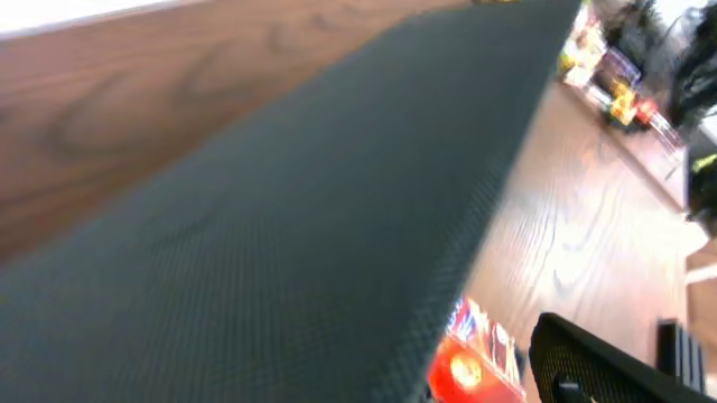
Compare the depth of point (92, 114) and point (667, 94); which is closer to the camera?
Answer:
point (92, 114)
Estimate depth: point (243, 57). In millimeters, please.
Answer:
about 389 millimetres
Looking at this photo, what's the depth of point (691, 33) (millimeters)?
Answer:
about 1326 millimetres
